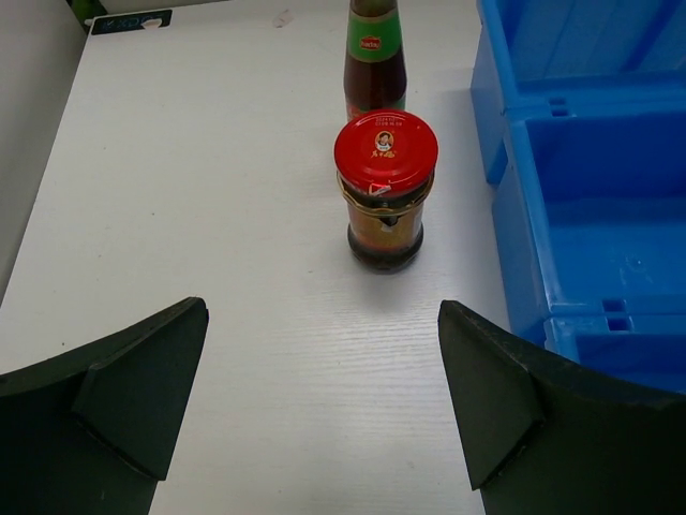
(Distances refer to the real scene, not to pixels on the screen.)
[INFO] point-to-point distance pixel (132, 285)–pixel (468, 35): 46.0 centimetres
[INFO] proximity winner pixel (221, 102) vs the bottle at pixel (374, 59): the bottle at pixel (374, 59)
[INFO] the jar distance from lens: 25.3 centimetres
